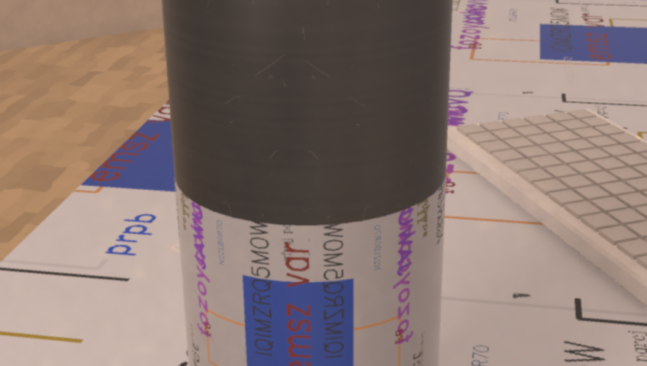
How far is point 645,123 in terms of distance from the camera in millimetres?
818

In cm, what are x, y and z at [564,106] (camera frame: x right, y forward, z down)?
(20.2, 85.9, -6.4)

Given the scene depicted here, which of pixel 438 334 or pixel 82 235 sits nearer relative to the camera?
pixel 438 334

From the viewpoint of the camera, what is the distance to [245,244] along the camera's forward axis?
0.301 metres

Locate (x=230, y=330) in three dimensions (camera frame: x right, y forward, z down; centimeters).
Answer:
(-2.9, 31.7, 4.6)

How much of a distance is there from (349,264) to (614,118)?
1.910 ft

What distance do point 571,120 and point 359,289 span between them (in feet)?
1.675

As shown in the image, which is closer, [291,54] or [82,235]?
[291,54]

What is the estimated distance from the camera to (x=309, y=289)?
0.302 meters

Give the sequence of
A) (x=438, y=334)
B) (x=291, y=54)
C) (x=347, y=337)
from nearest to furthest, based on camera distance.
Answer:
(x=291, y=54) < (x=347, y=337) < (x=438, y=334)

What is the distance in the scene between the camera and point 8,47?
3.403m

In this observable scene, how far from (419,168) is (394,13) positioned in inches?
1.96

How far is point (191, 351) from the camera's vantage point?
1.120 ft

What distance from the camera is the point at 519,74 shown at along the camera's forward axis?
0.943 meters

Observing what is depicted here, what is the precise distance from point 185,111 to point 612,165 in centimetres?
46.1

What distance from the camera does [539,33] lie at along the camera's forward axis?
1073 mm

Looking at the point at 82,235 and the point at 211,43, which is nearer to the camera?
the point at 211,43

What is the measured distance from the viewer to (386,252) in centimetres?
30.4

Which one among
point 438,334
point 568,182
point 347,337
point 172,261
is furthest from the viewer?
point 568,182

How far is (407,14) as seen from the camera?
279 mm

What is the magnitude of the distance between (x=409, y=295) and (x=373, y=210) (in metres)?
0.036

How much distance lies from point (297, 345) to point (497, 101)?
1.955 ft

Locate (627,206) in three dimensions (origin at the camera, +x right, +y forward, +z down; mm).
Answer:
(190, 638, 15)
